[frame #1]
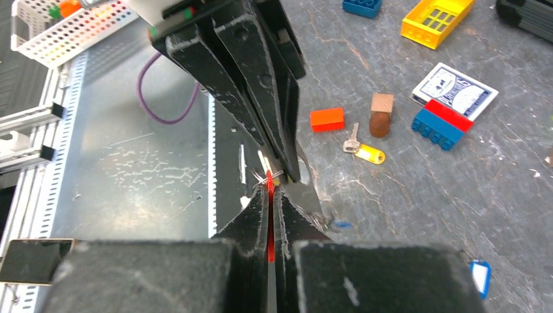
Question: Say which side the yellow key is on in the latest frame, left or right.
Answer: Right

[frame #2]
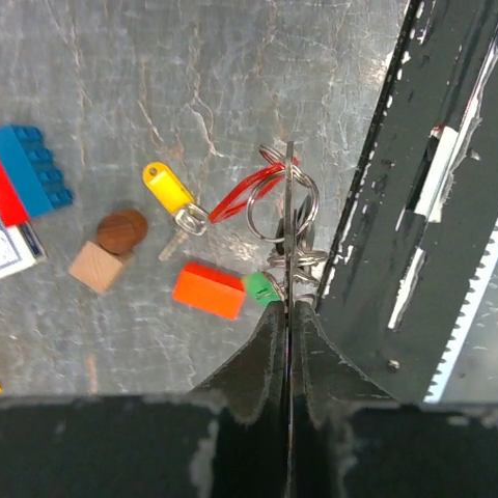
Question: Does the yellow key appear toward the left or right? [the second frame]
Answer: Left

